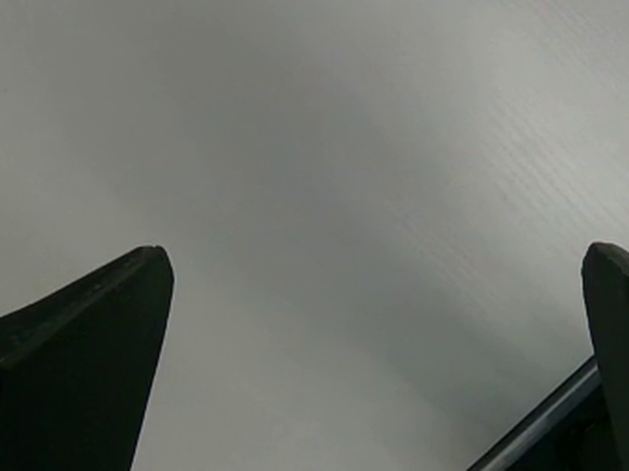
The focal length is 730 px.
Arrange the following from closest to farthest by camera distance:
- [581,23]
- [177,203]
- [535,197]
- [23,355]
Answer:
1. [23,355]
2. [581,23]
3. [535,197]
4. [177,203]

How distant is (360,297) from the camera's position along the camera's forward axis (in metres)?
0.421

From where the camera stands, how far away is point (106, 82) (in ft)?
1.353

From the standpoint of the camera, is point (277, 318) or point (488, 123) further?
point (277, 318)

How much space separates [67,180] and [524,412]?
0.976ft

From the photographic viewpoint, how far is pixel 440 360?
16.67 inches

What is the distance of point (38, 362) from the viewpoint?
9.8 cm

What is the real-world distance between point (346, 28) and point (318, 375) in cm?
20.1

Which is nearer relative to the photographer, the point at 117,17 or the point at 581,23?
the point at 581,23

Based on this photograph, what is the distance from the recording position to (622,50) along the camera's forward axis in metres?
0.368

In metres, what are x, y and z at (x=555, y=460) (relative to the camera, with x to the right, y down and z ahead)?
(0.139, 0.129, 0.419)

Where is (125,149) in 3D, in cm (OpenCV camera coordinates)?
(-10.8, -5.0, 42.0)

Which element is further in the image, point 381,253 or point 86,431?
point 381,253

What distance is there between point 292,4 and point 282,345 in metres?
0.196

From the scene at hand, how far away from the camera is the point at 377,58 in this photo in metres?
0.388

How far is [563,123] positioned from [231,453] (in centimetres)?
27.7

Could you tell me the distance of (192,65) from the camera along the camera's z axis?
1.324ft

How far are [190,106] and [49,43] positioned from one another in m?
0.088

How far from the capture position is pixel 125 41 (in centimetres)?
40.6

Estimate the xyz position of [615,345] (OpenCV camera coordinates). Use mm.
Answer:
(53, 20, 127)

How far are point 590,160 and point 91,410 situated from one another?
33.2 centimetres

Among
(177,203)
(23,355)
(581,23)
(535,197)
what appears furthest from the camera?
(177,203)

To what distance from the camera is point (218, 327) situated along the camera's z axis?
43.8 centimetres
